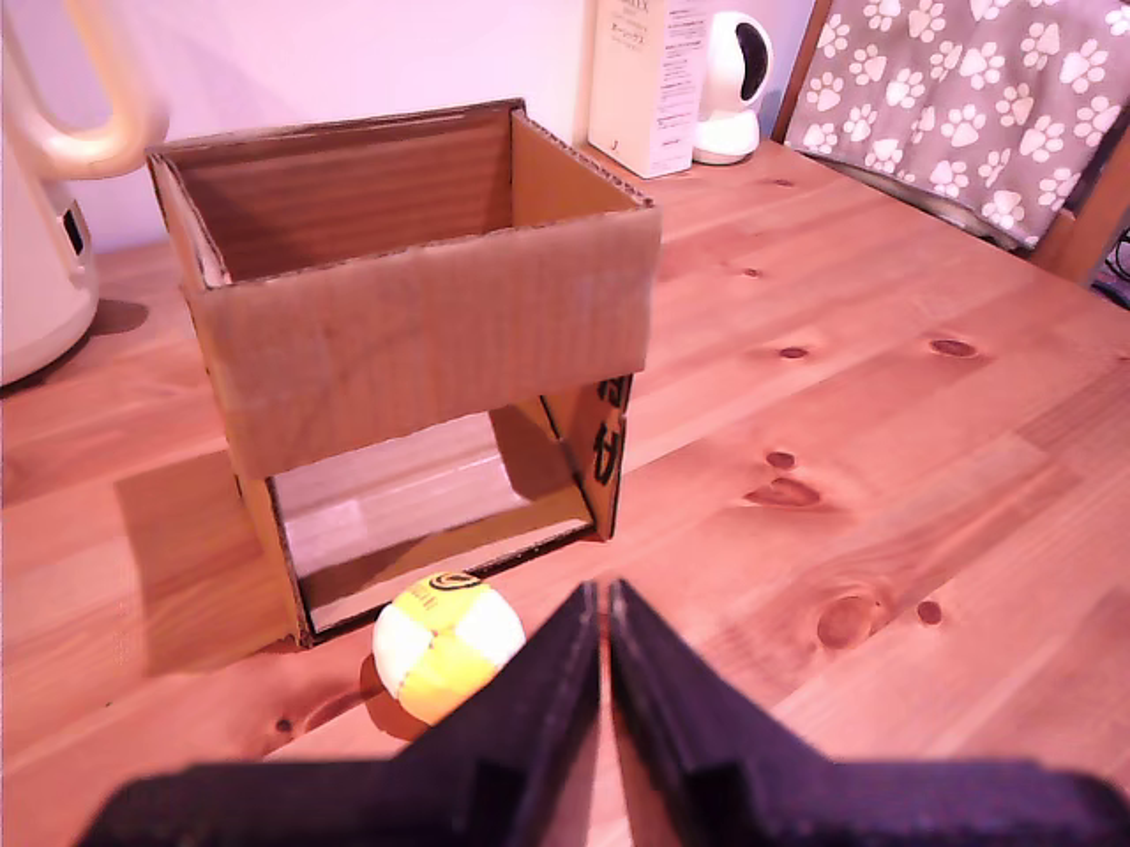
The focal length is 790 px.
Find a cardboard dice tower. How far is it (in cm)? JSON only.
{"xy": [417, 290], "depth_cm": 24.8}
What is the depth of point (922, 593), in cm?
37.6
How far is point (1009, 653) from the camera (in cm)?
35.4
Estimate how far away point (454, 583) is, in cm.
31.1
